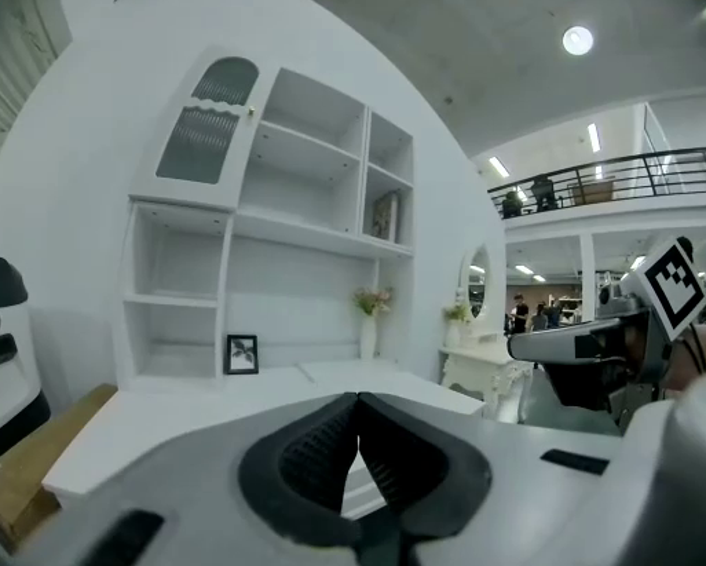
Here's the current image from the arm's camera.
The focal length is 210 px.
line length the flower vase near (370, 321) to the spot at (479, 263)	134.0 cm.
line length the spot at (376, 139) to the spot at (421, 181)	47.7 cm.
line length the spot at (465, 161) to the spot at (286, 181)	177.2 cm.
